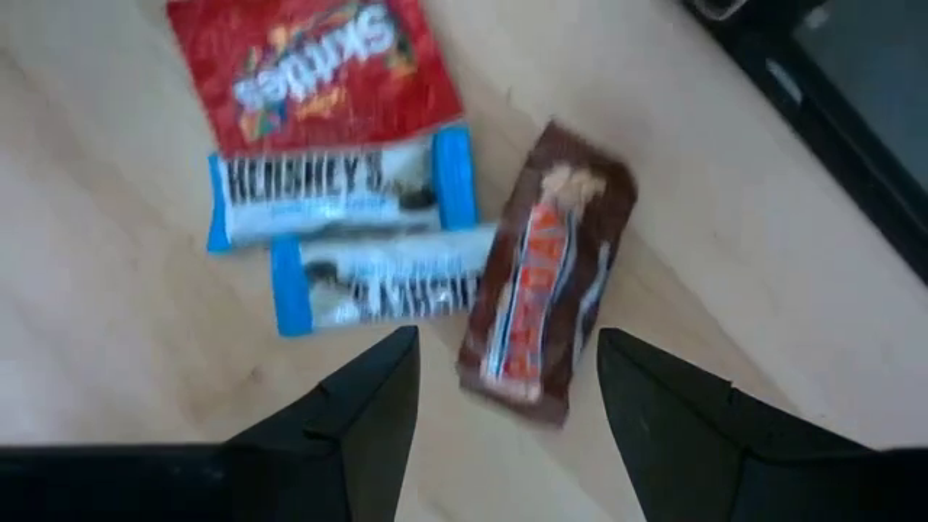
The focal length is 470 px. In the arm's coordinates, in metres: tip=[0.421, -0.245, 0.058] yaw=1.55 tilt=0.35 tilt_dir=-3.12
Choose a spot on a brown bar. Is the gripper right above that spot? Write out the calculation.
Brown bar: pixel (547, 270)
Where the gripper would land: (503, 325)
Offset right in the picture ≈ 0.014 m
Offset up in the picture ≈ 0.017 m
Picture right, in the arm's axes = (cos(yaw), sin(yaw)) = (cos(1.55), sin(1.55)) = (0.021, 1.000)
Picture up, in the arm's axes = (-sin(yaw), cos(yaw)) = (-1.000, 0.021)
Move = offset right · picture right + offset up · picture up = 0.014 · (0.021, 1.000) + 0.017 · (-1.000, 0.021) = (-0.017, 0.014) m
Target = tip + move = (0.421, -0.245) + (-0.017, 0.014) = (0.404, -0.231) m
Length of the move = √((-0.017)² + 0.014²) = 0.022 m
Lined up (within 0.02 m)? 0.022 ≥ 0.02, so no
